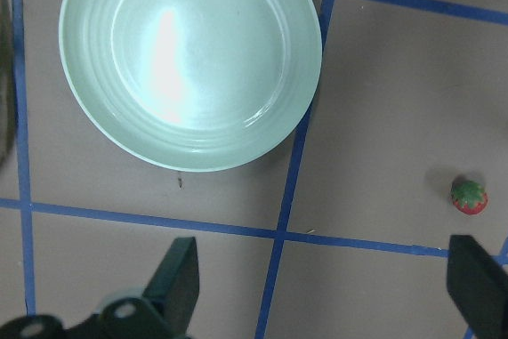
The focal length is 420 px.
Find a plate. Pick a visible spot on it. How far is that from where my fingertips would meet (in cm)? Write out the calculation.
Where the fingertips would meet: at (321, 247), depth ≈ 15.9 cm
Plate: at (190, 45), depth ≈ 32.9 cm
Ahead = object depth - fingertip depth = 32.9 - 15.9 = 17.0 cm
Right of the fingertips ≈ -9.1 cm
Down from the fingertips ≈ -11.8 cm
Straight-line distance = sqrt(ahead^2 + right^2 + down^2) = sqrt(17.0^2 + (-9.1)^2 + (-11.8)^2) = 22.6 cm
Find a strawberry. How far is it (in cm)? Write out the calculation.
Position in the image: (469, 198)
Opposite edges: (469, 181), (469, 214)
Apparent span = 214 - 181 = 33 px
Physical span ≈ 3.1 cm
Depth = focal length * physical span / apparent span = 420 * 3.1 / 33 = 39.5 cm
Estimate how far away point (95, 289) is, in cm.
41.6
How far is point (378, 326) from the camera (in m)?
0.46
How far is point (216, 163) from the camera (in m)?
0.35
